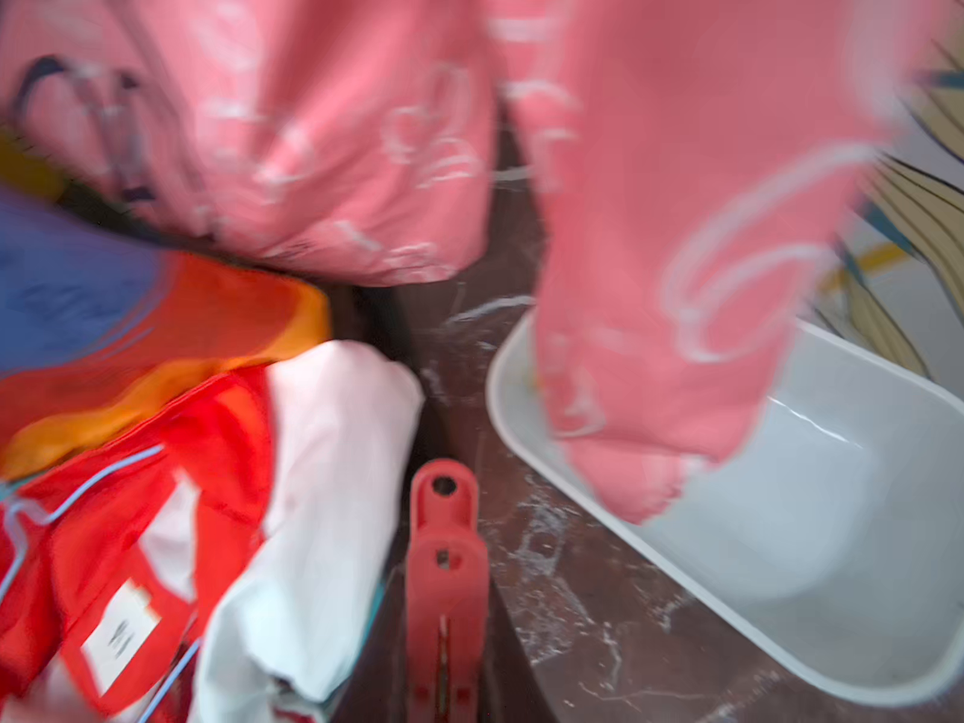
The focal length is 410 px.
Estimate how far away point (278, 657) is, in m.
0.176
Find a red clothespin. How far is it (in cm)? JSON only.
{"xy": [446, 563], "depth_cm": 6.5}
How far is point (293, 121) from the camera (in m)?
0.140
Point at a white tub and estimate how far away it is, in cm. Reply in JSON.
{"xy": [872, 563], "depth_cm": 23.1}
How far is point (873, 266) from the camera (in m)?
0.312
